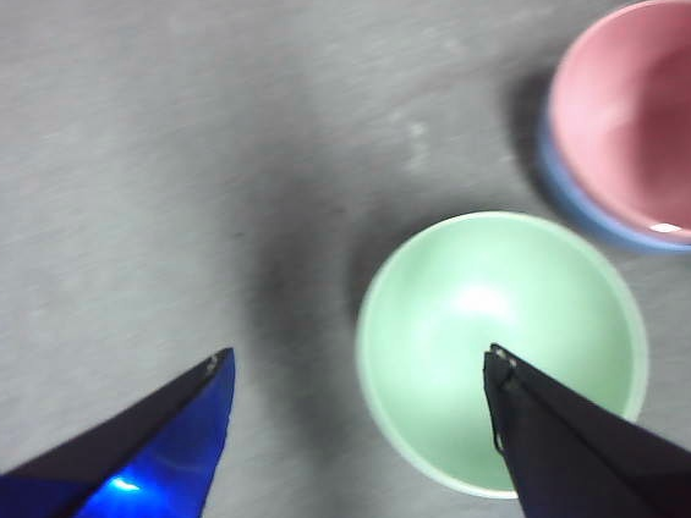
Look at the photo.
[request] Check whether the spot at pixel (291,500) lies at a greater depth than the spot at pixel (54,236). Write 1 for yes and 0 for no.
[reply] 0
[request] what is distance between the red bowl @ (653,117) and the green bowl @ (475,302)
No need to be exact.
[reply] 18 centimetres.
[request] Estimate the distance between the camera and the red bowl @ (653,117). No need to be exact.
[reply] 39 centimetres.
